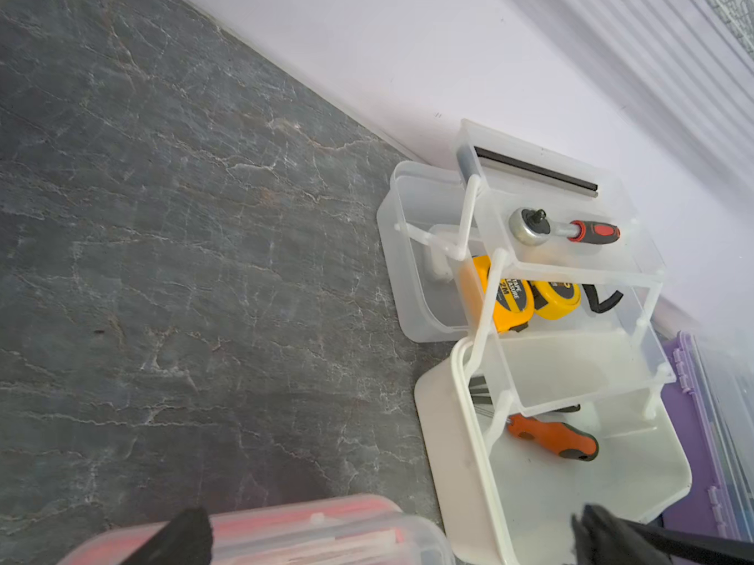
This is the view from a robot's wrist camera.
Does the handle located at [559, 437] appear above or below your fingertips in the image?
above
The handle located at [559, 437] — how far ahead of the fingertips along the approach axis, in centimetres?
21.4
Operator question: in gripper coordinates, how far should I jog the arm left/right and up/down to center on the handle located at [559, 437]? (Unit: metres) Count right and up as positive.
[0.172, -0.174]
